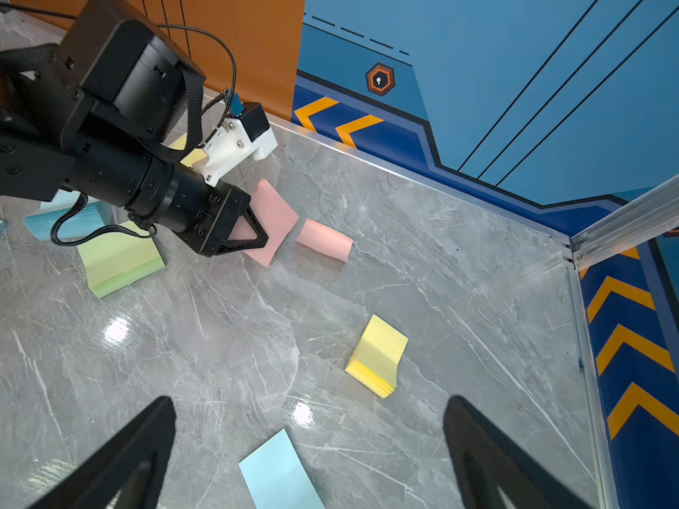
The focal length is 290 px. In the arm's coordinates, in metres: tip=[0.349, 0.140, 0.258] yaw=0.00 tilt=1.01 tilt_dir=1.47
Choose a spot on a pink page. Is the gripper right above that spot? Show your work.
Pink page: pixel (323, 240)
Going straight down, the gripper lands at: (274, 426)
Offset right in the picture ≈ 0.054 m
Offset up in the picture ≈ 0.216 m
Picture right, in the arm's axes = (cos(yaw), sin(yaw)) = (cos(0.00), sin(0.00)) = (1.000, 0.000)
Picture up, in the arm's axes = (-sin(yaw), cos(yaw)) = (0.000, 1.000)
Move = offset right * picture right + offset up * picture up = 0.054 * (1.000, 0.000) + 0.216 * (0.000, 1.000) = (0.054, 0.216) m
Goal = tip + move = (0.349, 0.140) + (0.054, 0.216) = (0.403, 0.356) m
Distance to move = sqrt(0.054^2 + 0.216^2) = 0.223 m
Lined up (within 0.02 m)? 0.223 >= 0.02, so no
